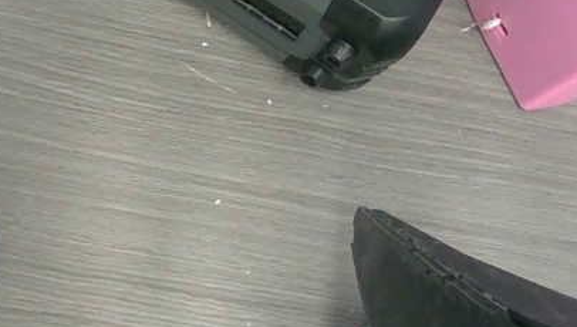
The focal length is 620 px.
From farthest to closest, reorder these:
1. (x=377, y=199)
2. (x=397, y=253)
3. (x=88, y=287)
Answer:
1. (x=377, y=199)
2. (x=88, y=287)
3. (x=397, y=253)

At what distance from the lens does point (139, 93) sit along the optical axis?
374 mm

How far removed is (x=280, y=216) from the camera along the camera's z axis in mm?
384

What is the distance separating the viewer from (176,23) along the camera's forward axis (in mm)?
389

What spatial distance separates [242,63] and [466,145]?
158mm

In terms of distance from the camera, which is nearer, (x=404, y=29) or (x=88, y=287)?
(x=404, y=29)

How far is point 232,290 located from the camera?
368mm

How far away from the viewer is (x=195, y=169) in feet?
1.230

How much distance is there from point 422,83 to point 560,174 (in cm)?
11.0

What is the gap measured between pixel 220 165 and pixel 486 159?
17.8 centimetres

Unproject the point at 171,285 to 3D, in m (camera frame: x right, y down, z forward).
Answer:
(-0.070, 0.072, 0.358)

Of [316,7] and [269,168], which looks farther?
[269,168]

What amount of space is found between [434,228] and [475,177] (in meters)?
0.046

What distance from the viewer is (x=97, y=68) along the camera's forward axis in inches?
14.52

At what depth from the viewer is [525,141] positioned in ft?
1.449

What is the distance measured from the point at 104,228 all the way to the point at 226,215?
0.074 m

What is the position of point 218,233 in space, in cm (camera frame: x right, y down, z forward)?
(-4.3, 4.2, 37.2)

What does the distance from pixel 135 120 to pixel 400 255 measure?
27.6cm

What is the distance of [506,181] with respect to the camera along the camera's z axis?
432mm

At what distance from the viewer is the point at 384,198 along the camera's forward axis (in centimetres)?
40.6

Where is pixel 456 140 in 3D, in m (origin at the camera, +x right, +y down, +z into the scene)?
(0.108, -0.016, 0.428)

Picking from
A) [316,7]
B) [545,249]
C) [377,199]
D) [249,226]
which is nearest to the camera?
[316,7]

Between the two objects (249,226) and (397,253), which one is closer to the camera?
(397,253)
